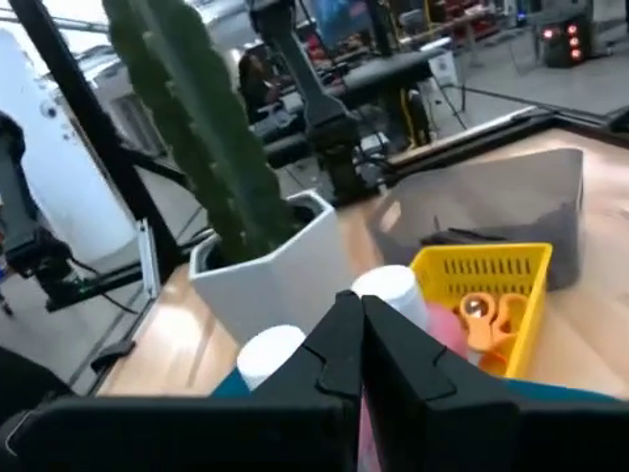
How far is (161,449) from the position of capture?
0.116 feet

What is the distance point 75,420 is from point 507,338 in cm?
33.0

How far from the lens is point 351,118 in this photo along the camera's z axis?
0.717m

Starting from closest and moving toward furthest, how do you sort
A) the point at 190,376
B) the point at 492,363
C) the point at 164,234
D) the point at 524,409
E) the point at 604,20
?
the point at 524,409, the point at 492,363, the point at 190,376, the point at 164,234, the point at 604,20

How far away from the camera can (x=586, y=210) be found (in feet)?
1.510

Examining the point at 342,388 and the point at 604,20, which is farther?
the point at 604,20

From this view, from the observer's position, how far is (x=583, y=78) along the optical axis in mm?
3871

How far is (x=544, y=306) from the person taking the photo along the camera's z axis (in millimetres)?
358

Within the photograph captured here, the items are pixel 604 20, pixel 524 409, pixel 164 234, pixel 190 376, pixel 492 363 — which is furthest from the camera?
pixel 604 20

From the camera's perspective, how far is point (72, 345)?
9.111ft

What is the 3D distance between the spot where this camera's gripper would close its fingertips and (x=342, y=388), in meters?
0.049

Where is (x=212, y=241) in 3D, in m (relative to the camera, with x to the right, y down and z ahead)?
(-0.097, 0.006, 0.411)

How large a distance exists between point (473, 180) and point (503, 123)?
0.369 metres

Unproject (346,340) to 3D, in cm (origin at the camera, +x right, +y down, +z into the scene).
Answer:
(0.6, 1.9, 7.7)

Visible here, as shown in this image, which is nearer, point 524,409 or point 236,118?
point 524,409

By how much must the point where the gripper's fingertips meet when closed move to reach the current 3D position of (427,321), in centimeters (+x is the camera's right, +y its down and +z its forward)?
(3.4, 1.6, 6.4)

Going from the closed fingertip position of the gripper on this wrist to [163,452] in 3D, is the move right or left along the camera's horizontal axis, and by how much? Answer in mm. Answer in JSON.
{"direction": "left", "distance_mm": 25}

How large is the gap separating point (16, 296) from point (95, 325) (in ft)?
6.086

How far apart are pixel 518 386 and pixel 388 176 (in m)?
0.576

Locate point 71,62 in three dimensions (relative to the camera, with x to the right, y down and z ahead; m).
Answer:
(-0.385, -0.275, 0.677)

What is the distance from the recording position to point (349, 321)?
0.281 ft

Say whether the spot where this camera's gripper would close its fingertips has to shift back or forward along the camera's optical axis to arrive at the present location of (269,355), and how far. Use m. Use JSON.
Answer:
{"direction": "forward", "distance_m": 0.046}

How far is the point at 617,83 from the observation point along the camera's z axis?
11.103ft

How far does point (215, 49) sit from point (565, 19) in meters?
5.307

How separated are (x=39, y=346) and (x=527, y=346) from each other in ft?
11.203

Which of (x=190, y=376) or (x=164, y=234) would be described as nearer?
(x=190, y=376)

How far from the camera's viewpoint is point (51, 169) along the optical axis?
4.135 metres
